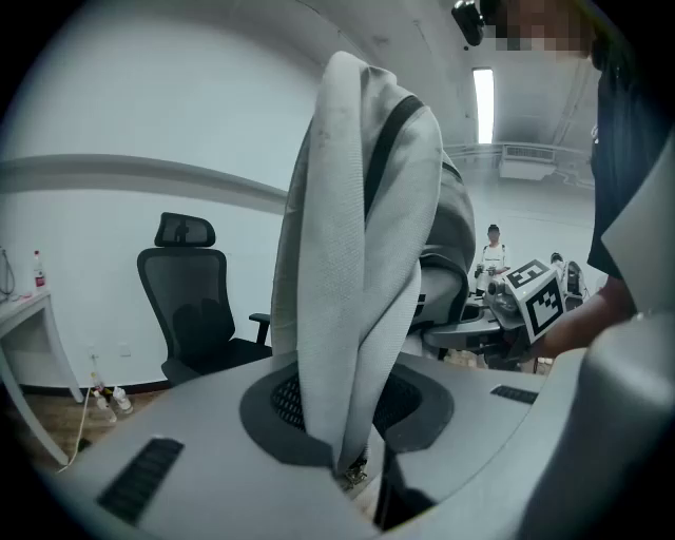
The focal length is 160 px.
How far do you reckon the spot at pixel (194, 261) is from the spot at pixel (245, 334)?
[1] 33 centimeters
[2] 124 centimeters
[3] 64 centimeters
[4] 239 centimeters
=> 3
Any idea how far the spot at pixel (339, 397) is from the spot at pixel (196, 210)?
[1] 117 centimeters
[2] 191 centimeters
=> 1
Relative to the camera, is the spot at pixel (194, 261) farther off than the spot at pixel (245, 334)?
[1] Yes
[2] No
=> 2
